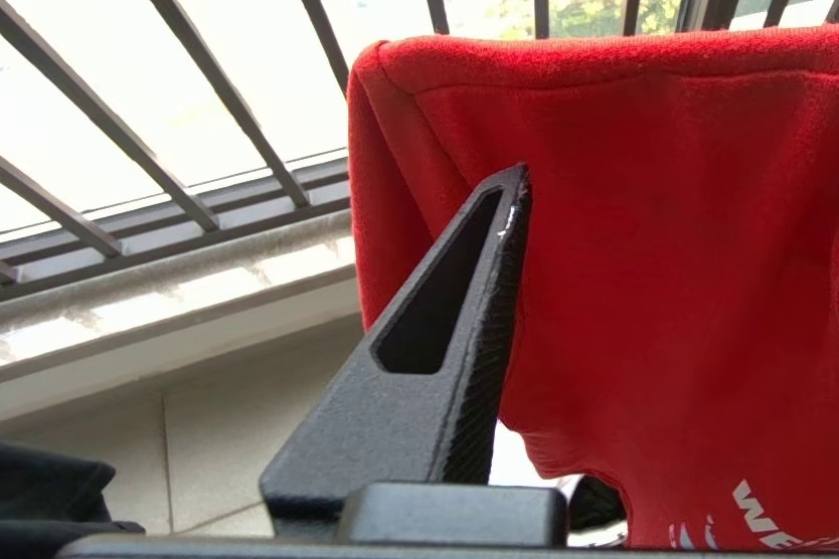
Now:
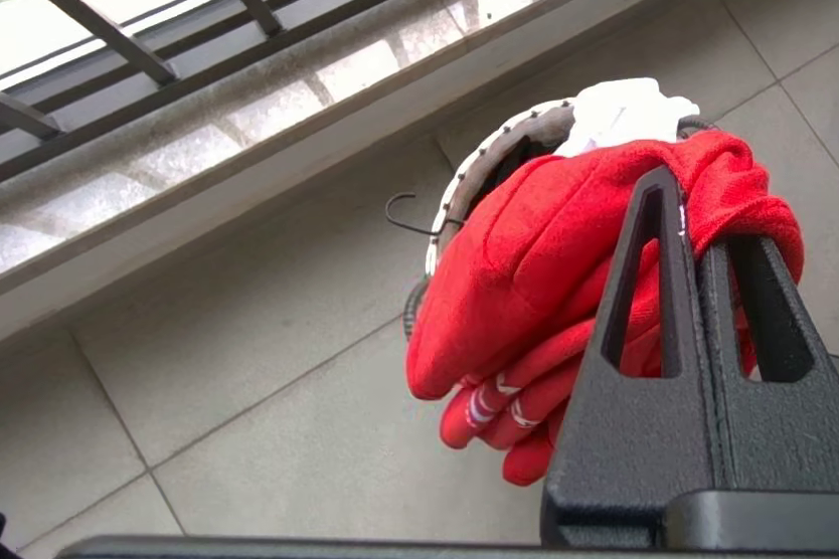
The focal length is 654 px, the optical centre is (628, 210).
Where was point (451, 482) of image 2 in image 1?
out of view
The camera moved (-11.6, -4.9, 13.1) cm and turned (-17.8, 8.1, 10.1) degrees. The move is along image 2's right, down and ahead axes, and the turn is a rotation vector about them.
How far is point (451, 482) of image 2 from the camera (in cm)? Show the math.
Same point in image 1: out of view, so can't triangulate
Estimated depth ≈ 105.8 cm
